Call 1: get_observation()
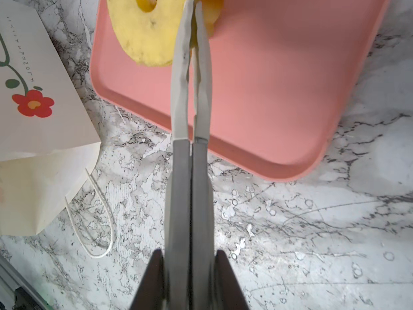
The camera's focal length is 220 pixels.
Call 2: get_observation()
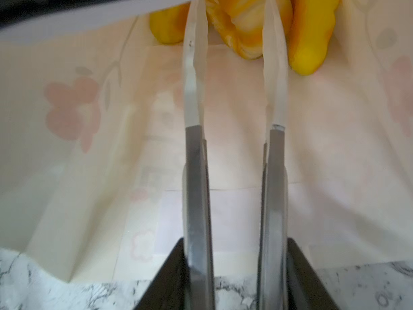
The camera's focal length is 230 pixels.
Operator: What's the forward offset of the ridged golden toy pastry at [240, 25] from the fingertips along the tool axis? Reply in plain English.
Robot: About 149 mm, forward only.
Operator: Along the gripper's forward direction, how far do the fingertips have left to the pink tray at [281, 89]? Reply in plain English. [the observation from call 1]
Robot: Roughly 108 mm ahead of the tips.
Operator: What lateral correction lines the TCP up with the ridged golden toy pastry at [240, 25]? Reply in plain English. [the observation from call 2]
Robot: 4 mm to the right.
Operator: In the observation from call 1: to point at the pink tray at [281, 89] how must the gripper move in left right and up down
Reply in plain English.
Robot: Shift it 71 mm to the right and 40 mm up.
